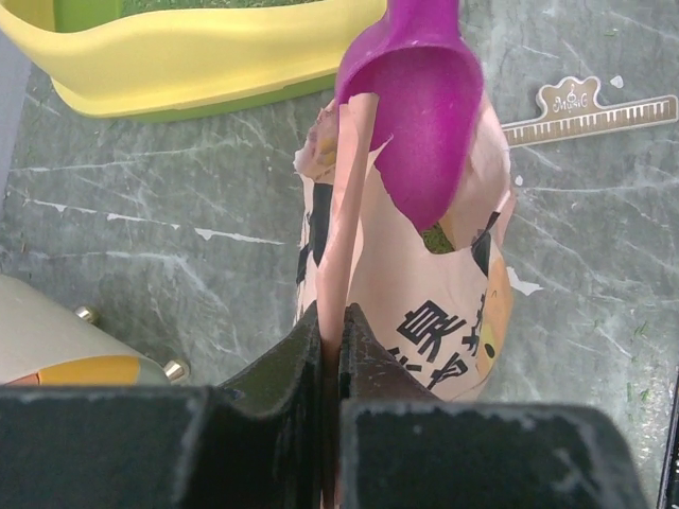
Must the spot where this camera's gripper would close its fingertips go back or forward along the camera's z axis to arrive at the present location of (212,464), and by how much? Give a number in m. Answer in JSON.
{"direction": "back", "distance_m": 0.112}

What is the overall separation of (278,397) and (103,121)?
535 millimetres

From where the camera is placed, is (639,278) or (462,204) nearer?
(462,204)

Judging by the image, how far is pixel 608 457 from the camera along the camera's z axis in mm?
31

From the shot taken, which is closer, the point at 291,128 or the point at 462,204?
the point at 462,204

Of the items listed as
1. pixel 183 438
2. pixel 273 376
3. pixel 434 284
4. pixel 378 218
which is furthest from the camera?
pixel 434 284

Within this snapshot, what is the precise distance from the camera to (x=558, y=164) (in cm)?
36.1

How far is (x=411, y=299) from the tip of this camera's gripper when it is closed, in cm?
3.1

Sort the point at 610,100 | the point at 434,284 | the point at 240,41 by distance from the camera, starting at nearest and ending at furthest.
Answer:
1. the point at 434,284
2. the point at 240,41
3. the point at 610,100

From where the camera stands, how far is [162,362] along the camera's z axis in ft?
1.525

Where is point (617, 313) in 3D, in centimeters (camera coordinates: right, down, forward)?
(21.3, 4.5, 33.8)

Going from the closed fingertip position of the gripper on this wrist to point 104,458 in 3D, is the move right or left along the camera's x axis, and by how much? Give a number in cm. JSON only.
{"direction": "left", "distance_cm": 1.7}

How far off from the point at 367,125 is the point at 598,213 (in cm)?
31.4

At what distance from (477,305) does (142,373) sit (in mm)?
286

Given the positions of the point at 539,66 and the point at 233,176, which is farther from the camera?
the point at 233,176

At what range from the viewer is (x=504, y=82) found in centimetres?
38.0

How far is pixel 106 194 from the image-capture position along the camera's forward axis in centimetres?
50.6

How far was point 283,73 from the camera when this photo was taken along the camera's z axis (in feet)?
1.149

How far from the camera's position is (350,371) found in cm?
8.9

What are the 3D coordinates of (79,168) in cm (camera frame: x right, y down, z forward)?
(-29.1, -9.7, 52.2)

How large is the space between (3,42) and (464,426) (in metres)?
0.685

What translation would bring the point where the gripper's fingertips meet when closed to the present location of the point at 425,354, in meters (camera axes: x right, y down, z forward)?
(0.033, 0.020, 0.026)

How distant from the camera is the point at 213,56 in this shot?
1.122ft

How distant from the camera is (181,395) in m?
0.036

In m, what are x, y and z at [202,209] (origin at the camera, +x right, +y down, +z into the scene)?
(-0.137, -0.045, 0.465)

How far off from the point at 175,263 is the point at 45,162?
0.220 metres

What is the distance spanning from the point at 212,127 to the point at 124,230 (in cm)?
14.5
